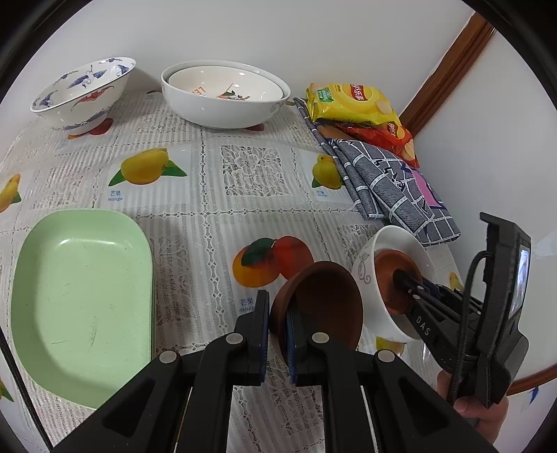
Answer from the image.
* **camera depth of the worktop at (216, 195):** 0.22 m
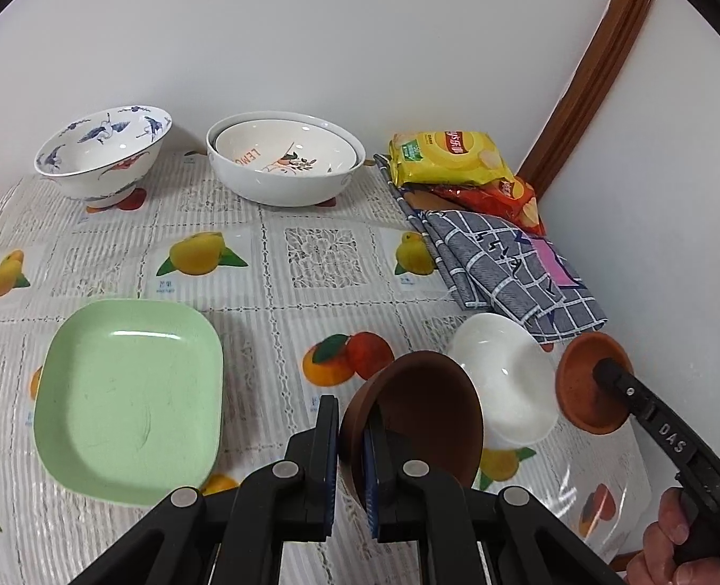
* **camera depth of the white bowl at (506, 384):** 0.29 m
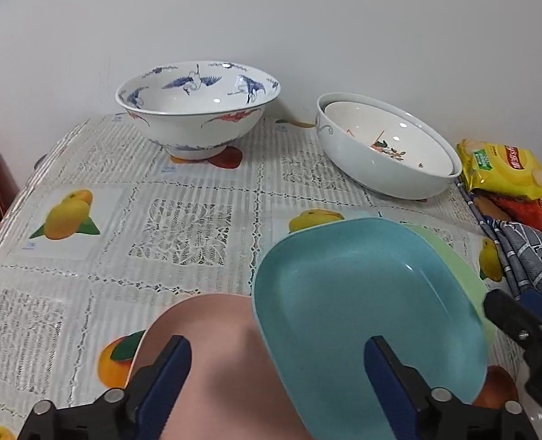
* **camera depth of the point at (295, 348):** 0.13 m
